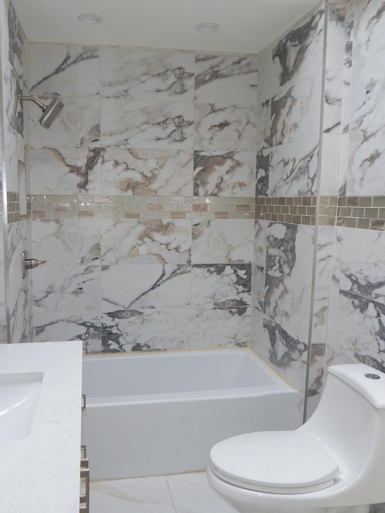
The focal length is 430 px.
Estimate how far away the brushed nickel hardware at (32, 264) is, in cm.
245.6
